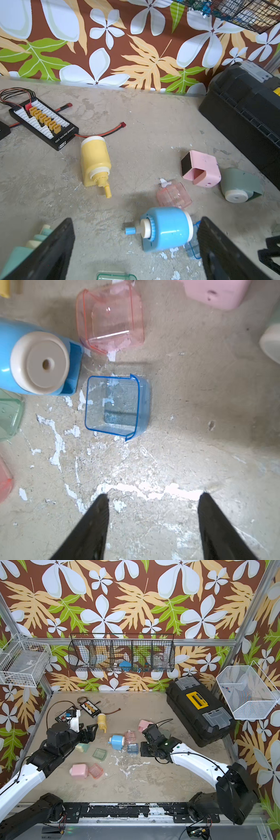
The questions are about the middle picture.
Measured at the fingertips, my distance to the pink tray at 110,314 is 18.1 centimeters.
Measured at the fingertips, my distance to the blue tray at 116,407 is 12.0 centimeters.
